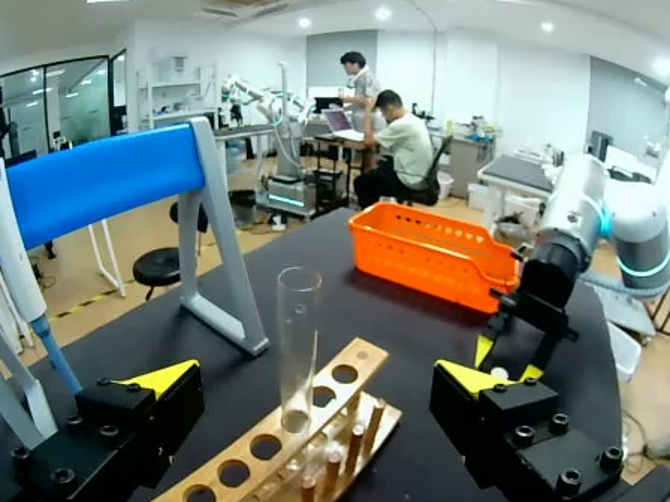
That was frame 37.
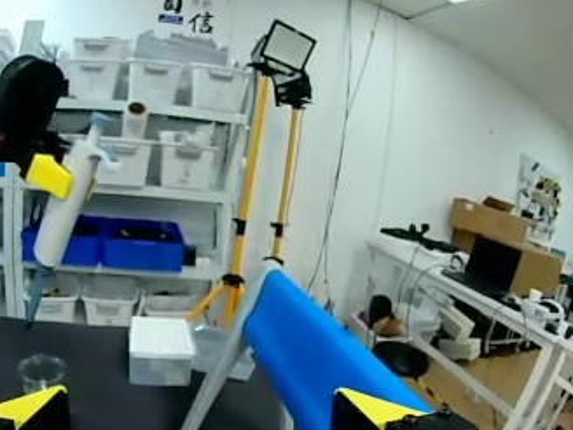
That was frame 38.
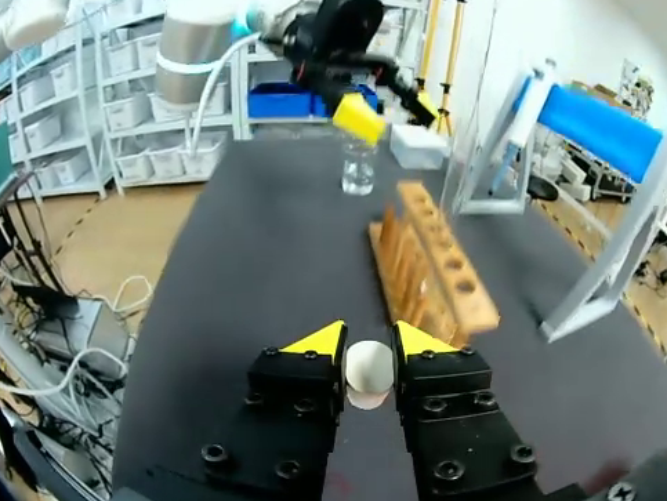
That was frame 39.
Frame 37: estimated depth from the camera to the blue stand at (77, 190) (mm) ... 192
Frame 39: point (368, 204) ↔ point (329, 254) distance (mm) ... 148
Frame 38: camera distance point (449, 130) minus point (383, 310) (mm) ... 1241
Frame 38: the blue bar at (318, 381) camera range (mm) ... 215
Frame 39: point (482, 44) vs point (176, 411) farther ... point (482, 44)
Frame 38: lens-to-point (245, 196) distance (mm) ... 1799
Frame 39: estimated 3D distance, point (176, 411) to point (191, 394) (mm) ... 26
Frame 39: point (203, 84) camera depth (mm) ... 318
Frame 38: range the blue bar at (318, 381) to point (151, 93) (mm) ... 1802
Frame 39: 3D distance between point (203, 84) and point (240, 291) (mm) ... 275
